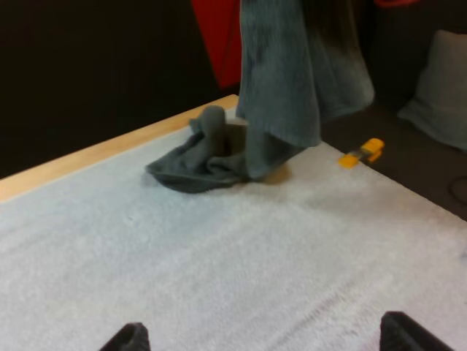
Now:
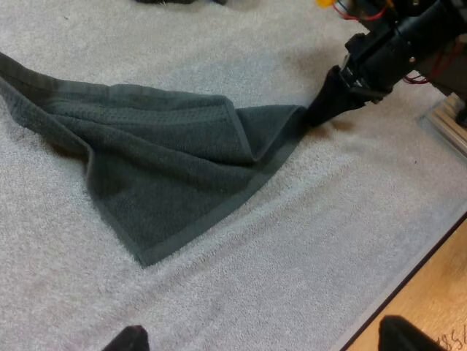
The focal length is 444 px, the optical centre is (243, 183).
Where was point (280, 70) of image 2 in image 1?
[318, 231]
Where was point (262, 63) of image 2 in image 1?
[300, 227]
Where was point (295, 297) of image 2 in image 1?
out of view
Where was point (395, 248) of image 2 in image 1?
out of view
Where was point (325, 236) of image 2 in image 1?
out of view
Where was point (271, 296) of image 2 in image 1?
out of view
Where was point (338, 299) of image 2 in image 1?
out of view
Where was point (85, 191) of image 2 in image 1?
out of view
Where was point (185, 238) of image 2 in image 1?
out of view
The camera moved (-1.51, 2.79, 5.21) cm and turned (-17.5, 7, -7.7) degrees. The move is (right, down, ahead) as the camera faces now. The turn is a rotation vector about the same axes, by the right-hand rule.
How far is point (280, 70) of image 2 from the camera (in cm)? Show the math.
Same point in image 1: (318, 231)
Lens distortion: small
Corrected for the turn = (318, 231) rotated by (17.5, -7, 7.7) degrees = (265, 101)
Parallax in y = 101 - 70 = 31 px
Pixels from centre = 101 - 183 = -82 px
Depth = (focal length × move down - pixels from centre × move ahead) / parallax = (444 × 2.79 - (-82) × 5.21) / 31 = (1238.76 - (-427.22)) / 31 = 1665.98 / 31 = 53.7 cm
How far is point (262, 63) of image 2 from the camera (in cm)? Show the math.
Same point in image 1: (300, 227)
Lens distortion: small
Corrected for the turn = (300, 227) rotated by (17.5, -7, 7.7) degrees = (248, 94)
Parallax in y = 94 - 63 = 31 px
Pixels from centre = 94 - 183 = -89 px
Depth = (focal length × move down - pixels from centre × move ahead) / parallax = (444 × 2.79 - (-89) × 5.21) / 31 = (1238.76 - (-463.69)) / 31 = 1702.45 / 31 = 54.9 cm
